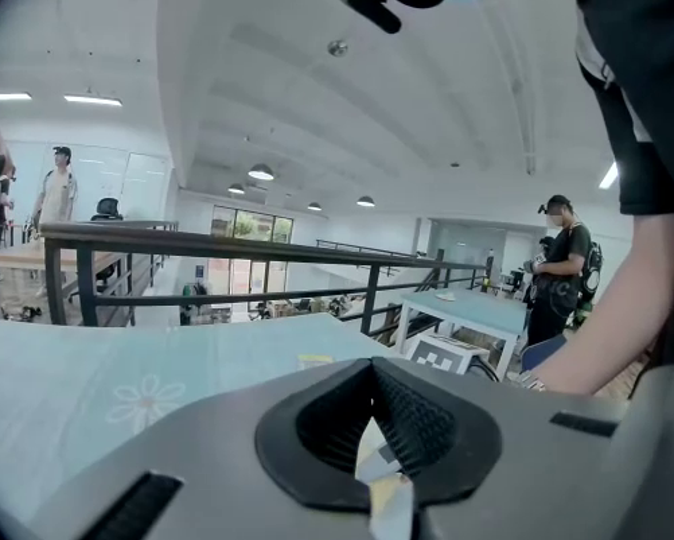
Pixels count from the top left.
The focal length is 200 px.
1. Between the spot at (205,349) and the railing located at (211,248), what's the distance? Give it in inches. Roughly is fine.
roughly 15 in
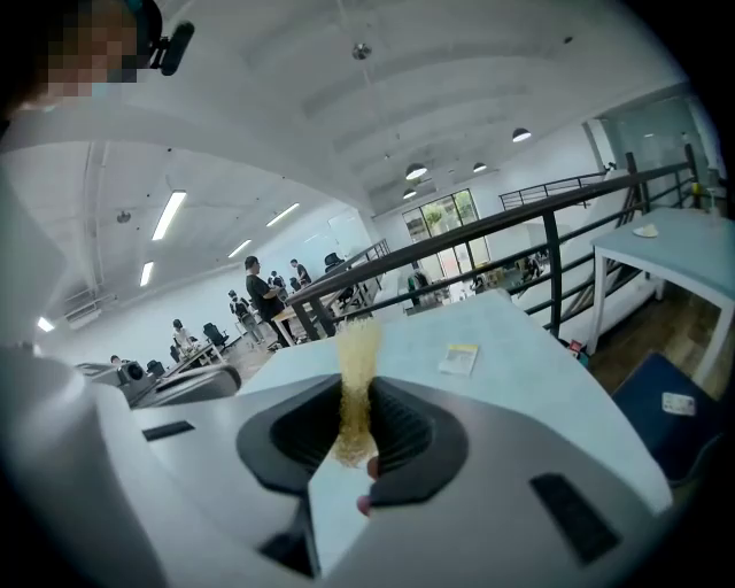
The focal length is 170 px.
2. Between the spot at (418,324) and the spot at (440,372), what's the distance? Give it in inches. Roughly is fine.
roughly 10 in
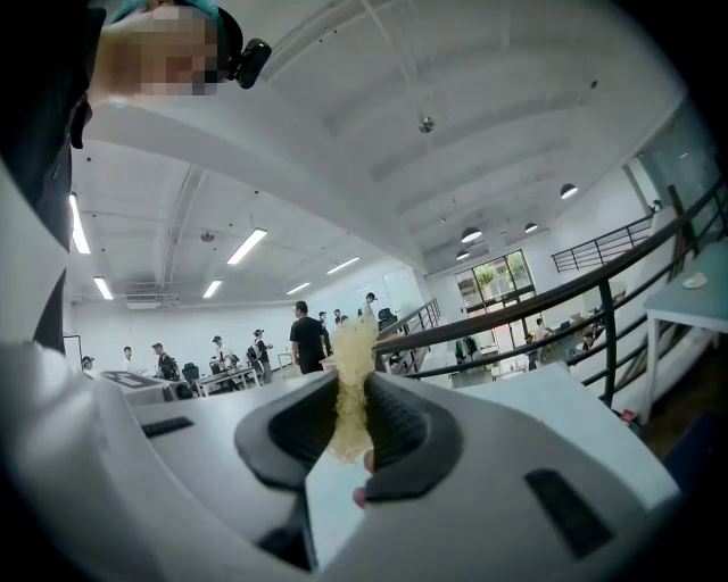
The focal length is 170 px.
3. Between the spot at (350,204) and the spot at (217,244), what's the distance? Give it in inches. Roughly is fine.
roughly 130 in
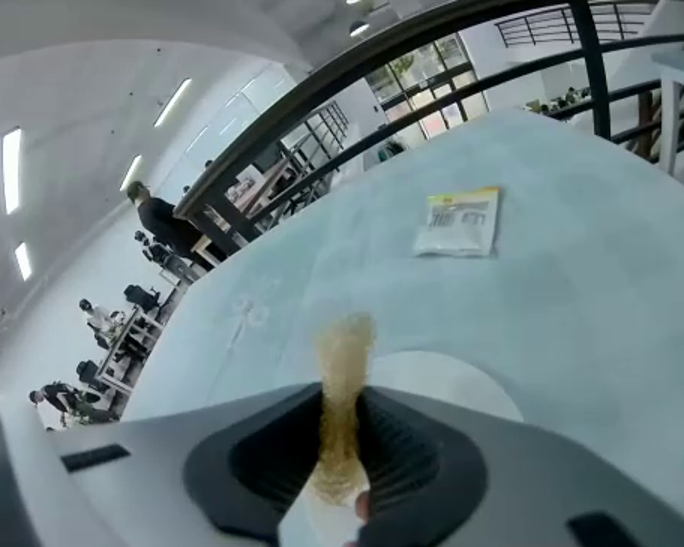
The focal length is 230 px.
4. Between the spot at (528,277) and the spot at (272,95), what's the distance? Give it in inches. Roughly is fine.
roughly 193 in
